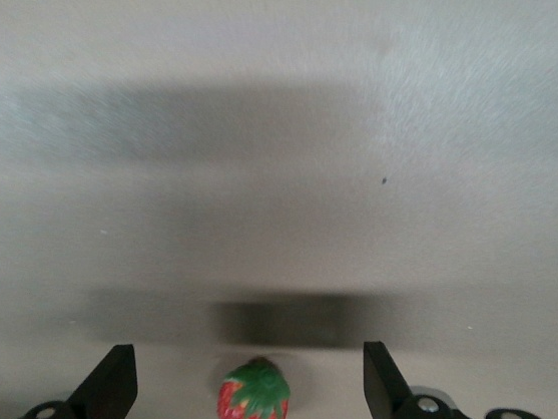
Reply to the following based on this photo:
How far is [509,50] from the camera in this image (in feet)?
0.462

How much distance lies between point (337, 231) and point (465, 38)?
87 mm

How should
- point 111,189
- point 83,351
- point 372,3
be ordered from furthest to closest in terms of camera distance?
point 83,351 > point 111,189 > point 372,3

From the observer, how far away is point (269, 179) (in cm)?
16.1

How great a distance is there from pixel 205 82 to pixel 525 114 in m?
0.123

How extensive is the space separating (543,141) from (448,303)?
75 mm

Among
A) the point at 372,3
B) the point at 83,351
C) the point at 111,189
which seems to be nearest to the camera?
the point at 372,3

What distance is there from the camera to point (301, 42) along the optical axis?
0.479ft

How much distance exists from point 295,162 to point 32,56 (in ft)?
0.378

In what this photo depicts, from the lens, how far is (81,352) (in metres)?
0.191

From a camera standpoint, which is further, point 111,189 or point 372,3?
point 111,189

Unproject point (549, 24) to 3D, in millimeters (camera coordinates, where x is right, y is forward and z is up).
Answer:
(96, 138, 66)

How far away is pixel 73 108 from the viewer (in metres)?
0.160

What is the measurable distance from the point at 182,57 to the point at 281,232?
80mm

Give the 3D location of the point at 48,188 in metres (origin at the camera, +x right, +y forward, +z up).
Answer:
(-0.102, 0.170, 0.009)

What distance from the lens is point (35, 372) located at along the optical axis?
19.7cm

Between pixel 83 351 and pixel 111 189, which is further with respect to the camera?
pixel 83 351

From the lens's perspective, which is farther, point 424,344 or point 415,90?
point 424,344

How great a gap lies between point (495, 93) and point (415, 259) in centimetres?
7.1

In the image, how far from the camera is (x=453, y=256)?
0.533 ft

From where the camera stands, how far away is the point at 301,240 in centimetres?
16.6

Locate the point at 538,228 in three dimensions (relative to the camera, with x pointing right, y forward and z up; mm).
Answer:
(105, 157, -8)

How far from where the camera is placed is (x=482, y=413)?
0.181m
